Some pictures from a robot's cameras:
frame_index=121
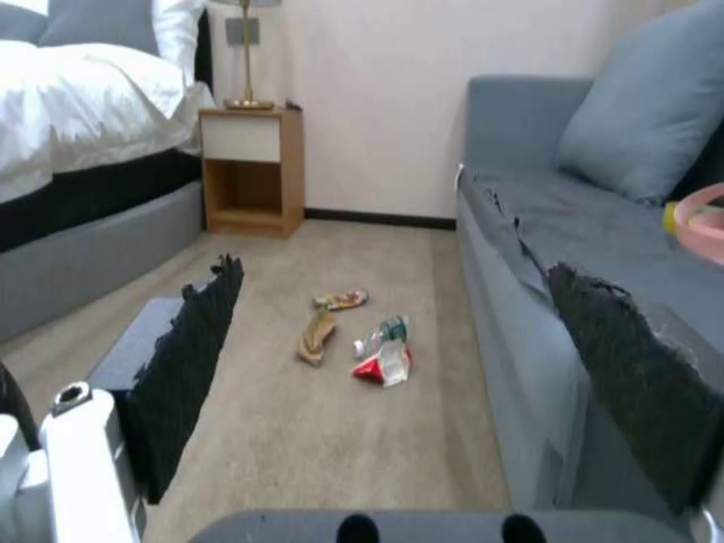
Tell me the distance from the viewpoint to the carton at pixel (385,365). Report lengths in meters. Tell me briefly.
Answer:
Depth: 0.93 meters.
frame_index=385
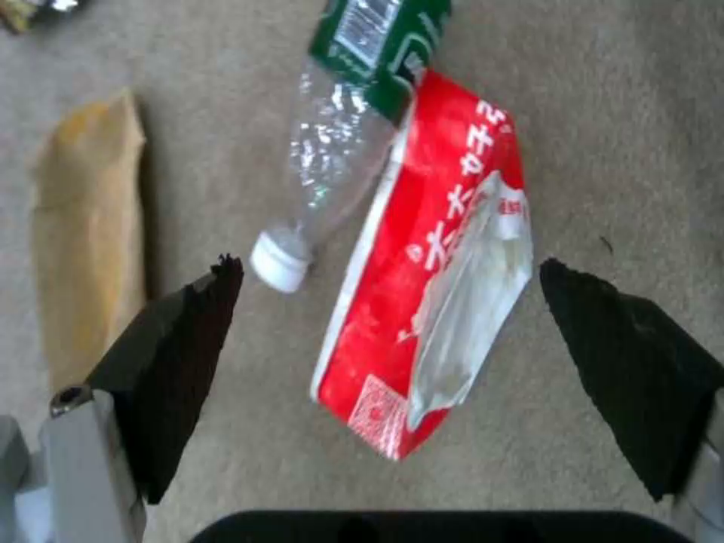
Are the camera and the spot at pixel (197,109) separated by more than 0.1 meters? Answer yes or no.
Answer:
yes
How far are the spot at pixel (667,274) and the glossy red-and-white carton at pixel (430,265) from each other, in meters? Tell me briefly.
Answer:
That's roughly 0.13 meters.
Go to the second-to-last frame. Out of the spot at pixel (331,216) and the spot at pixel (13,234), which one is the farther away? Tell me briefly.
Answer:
The farther one is the spot at pixel (331,216).
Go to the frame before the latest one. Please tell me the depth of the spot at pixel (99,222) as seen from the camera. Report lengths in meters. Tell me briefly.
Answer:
It's about 1.20 meters away.
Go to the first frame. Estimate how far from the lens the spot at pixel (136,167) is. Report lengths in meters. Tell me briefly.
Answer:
I'd estimate 1.34 meters.
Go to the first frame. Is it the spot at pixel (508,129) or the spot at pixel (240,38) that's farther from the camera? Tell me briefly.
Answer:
the spot at pixel (240,38)
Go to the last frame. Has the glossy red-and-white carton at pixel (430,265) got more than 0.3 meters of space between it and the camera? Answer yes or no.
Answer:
no
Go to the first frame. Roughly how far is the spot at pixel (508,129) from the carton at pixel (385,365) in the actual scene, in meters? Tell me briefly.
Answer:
That's roughly 1.12 meters.
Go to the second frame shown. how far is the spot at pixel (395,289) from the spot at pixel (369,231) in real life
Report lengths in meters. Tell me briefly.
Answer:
Best guess: 0.03 meters.
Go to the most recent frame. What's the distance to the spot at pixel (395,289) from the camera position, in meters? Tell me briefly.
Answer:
Roughly 0.21 meters.
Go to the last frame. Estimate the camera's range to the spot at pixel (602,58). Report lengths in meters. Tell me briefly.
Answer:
Maybe 0.21 meters.
